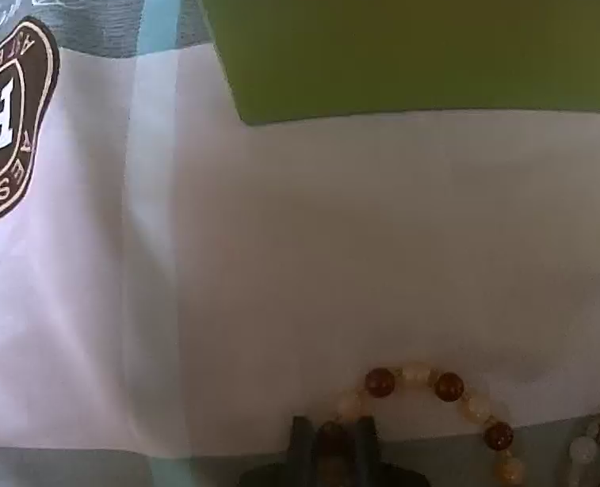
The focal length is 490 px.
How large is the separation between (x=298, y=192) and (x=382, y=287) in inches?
1.40

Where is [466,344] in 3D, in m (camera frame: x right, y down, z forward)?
(0.045, 0.026, 0.123)

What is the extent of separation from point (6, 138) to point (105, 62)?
0.045 metres

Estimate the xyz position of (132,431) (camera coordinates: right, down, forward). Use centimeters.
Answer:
(-4.7, 5.1, 12.2)

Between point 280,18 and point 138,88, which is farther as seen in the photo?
point 138,88

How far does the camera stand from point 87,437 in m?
0.122

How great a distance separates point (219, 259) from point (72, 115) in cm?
6.9

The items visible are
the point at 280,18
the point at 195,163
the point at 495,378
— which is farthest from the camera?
the point at 195,163

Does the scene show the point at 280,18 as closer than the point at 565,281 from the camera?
Yes

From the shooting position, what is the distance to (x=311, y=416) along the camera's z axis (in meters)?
0.121

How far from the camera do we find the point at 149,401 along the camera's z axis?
0.407 feet

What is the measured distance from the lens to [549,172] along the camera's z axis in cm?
13.5

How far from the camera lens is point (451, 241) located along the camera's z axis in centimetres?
13.1

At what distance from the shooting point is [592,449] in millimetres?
112

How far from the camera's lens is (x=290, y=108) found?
0.137 meters

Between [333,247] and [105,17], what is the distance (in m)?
0.126

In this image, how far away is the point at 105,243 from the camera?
13.5 centimetres
